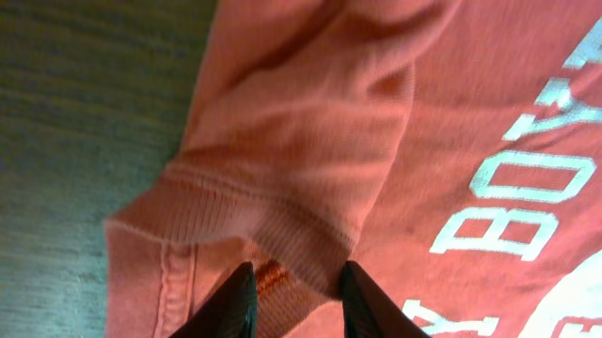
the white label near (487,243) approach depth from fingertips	0.018 metres
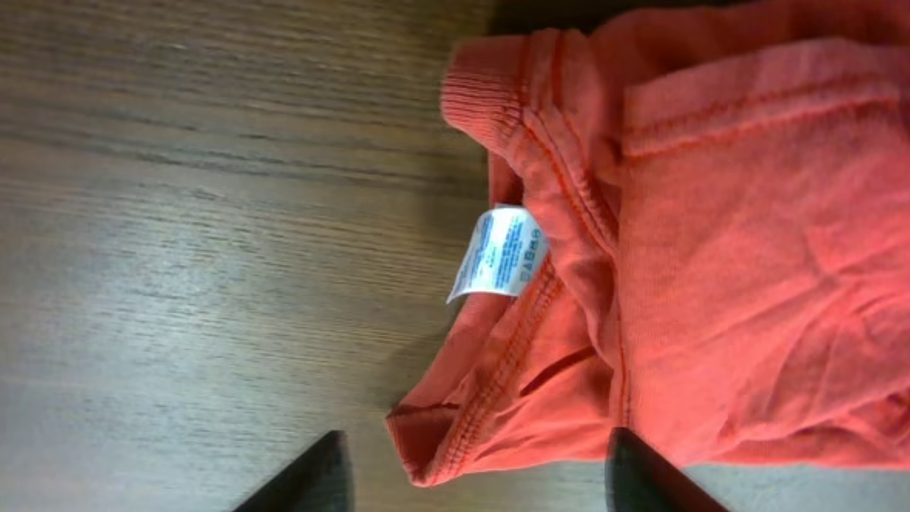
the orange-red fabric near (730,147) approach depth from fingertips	0.036 metres
